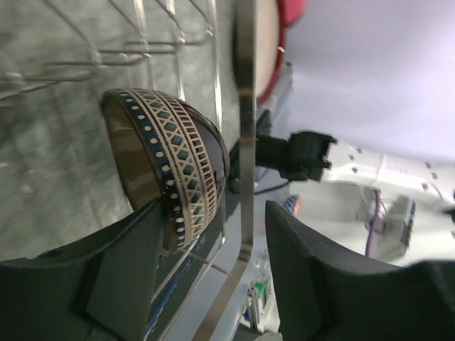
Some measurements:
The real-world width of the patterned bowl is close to 6.4 cm.
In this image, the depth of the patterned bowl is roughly 13.9 cm.
